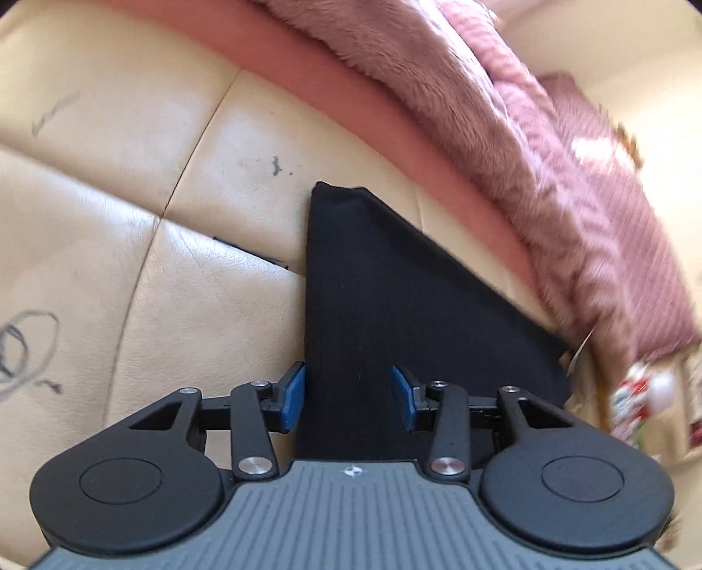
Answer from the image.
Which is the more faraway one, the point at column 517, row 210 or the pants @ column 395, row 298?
Probably the point at column 517, row 210.
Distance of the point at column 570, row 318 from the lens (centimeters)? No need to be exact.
I'd estimate 55 cm.
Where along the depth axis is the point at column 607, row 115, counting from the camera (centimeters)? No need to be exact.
Its depth is about 143 cm.
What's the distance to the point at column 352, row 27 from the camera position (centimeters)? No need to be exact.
It's 23 cm away.
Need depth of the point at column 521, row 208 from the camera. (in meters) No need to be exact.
About 0.44 m from the camera.
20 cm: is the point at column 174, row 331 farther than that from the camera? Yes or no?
No.
